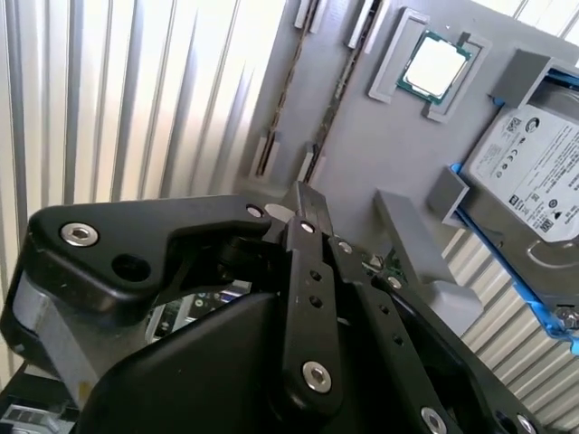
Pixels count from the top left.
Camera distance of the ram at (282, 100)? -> Around 25.4 centimetres
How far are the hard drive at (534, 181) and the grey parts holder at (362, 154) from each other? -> Around 11.8 centimetres
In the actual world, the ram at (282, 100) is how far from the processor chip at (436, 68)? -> Around 10.7 centimetres
